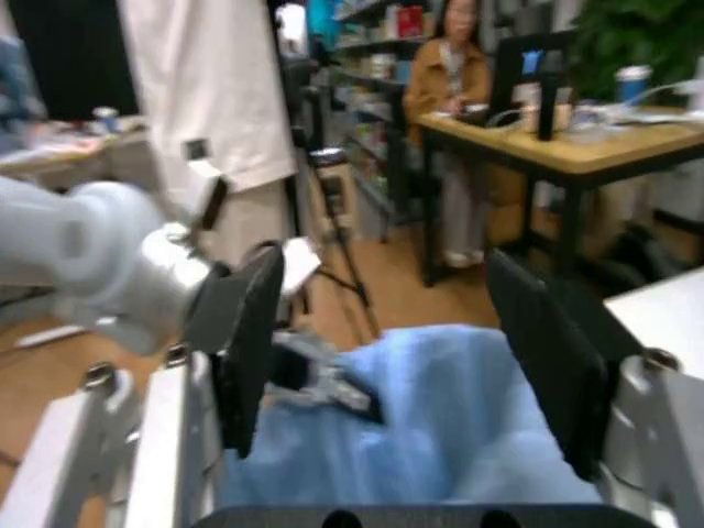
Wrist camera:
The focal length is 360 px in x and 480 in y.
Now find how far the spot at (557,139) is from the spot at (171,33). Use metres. 1.21 meters
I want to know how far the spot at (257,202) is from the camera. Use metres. 0.86 meters
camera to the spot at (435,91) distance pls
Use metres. 1.91 meters
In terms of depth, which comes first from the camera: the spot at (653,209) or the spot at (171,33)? the spot at (171,33)
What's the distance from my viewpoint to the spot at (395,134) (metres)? 2.04 meters
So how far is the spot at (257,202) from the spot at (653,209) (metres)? 2.76 meters
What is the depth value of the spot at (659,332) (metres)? 0.40 meters
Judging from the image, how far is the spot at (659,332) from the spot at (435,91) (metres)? 1.69 meters
